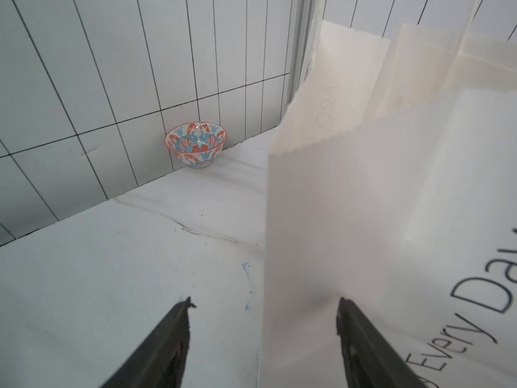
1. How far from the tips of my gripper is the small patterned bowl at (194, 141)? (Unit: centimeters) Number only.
42.0
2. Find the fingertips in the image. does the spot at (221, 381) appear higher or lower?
lower
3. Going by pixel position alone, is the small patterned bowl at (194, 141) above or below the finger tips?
above
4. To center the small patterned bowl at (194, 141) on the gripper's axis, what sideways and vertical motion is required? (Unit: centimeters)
14.2 left, 5.6 down
